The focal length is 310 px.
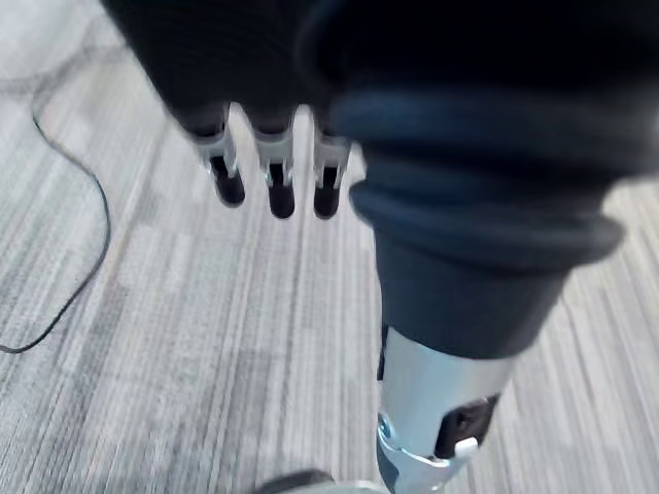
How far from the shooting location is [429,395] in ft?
0.30

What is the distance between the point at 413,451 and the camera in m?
0.11

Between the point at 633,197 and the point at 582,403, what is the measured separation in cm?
63.2

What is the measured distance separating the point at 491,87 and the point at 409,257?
0.04 m

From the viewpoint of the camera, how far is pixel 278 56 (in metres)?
0.06

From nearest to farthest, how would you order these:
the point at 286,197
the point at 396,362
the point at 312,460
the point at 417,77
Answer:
the point at 417,77 < the point at 396,362 < the point at 286,197 < the point at 312,460

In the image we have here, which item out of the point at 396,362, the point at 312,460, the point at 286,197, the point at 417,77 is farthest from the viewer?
the point at 312,460

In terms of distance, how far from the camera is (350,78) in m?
0.06

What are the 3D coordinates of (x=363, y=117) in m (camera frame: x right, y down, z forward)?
(0.005, -0.027, 0.062)

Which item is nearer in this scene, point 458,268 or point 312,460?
point 458,268

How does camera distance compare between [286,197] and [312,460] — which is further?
[312,460]

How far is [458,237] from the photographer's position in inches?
2.37

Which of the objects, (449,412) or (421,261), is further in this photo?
(449,412)

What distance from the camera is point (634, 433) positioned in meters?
0.56

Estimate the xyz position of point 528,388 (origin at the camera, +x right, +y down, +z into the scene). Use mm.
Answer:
(330, 228, 535)

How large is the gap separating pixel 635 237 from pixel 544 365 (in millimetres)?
506

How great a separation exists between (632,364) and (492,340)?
81.0 centimetres

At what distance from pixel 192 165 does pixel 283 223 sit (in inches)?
7.27

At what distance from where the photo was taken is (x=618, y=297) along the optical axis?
687mm

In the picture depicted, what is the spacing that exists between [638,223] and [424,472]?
1.03 metres

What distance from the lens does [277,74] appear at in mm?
66

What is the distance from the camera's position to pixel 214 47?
2.44 inches

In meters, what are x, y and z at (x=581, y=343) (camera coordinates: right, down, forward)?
(0.478, 0.171, 0.608)
